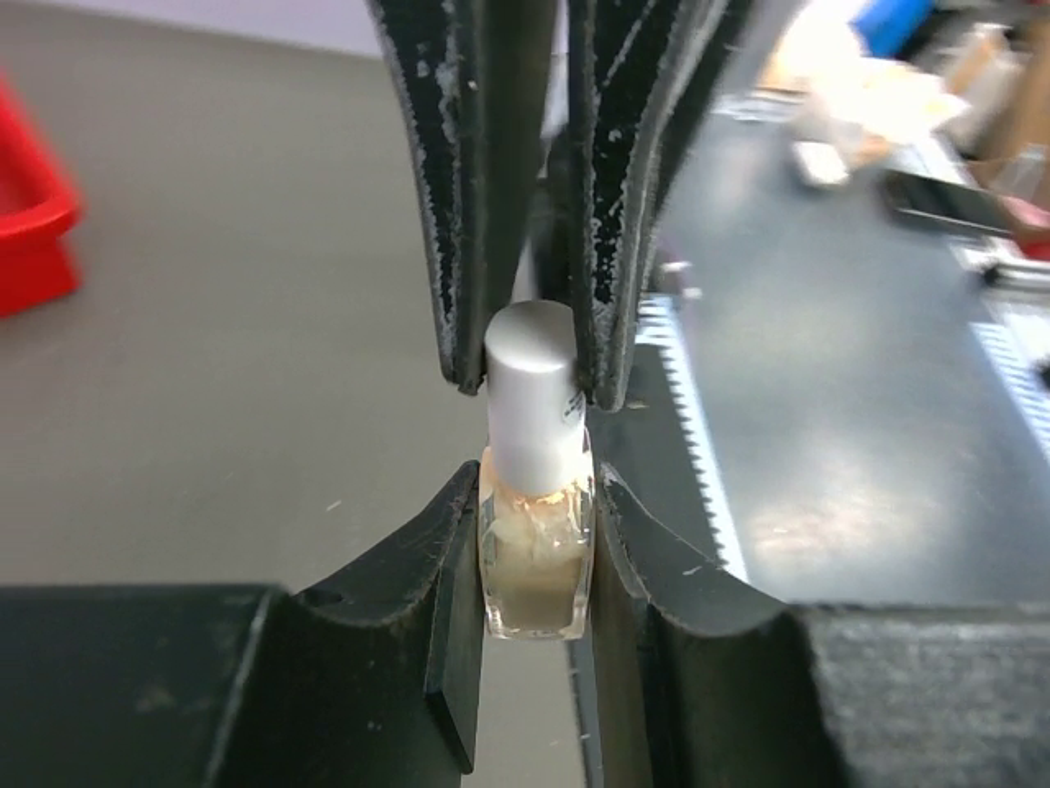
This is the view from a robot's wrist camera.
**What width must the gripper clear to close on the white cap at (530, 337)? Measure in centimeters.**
1.4 centimeters

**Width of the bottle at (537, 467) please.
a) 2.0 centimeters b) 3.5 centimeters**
a) 2.0 centimeters

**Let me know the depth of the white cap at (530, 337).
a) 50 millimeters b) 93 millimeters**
b) 93 millimeters

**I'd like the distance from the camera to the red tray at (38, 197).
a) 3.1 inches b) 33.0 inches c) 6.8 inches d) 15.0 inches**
d) 15.0 inches

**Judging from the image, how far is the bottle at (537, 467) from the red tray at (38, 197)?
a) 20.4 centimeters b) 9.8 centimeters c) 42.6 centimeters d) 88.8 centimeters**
c) 42.6 centimeters

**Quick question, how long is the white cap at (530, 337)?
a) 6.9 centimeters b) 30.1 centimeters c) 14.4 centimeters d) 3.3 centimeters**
d) 3.3 centimeters

